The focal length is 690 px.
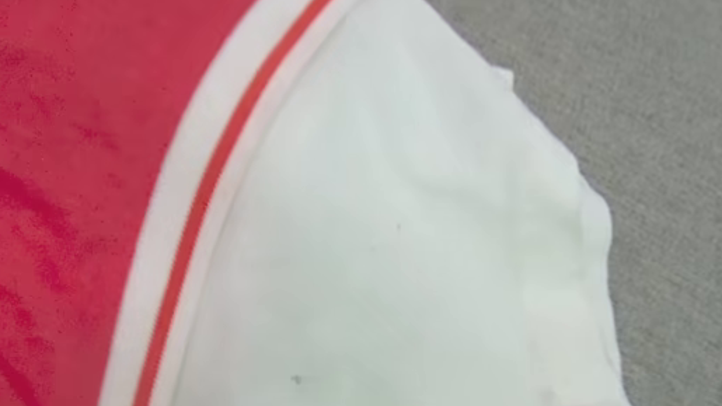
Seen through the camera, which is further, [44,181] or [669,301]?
[669,301]

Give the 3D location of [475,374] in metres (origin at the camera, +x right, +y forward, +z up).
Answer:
(0.028, 0.170, -0.042)

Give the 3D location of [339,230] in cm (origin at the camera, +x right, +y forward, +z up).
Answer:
(-0.5, 16.8, -0.6)

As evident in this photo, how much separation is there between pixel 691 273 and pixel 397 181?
10.3cm

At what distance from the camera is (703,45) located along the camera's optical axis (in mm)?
275

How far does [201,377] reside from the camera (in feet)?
0.507

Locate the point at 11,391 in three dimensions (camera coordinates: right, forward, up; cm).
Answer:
(-7.7, 14.1, -4.0)

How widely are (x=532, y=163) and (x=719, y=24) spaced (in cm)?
14.1

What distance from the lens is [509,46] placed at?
0.245 m

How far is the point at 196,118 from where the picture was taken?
162 millimetres

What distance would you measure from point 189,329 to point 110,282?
0.021 meters

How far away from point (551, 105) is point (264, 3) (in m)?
0.106

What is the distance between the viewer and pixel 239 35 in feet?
0.549

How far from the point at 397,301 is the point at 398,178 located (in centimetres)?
3.0

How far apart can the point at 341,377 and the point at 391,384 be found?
1.2cm

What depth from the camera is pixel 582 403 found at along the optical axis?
0.178m

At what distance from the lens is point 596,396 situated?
7.09 inches

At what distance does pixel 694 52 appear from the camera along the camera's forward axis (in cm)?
27.1

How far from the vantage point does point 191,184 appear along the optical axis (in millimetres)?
159
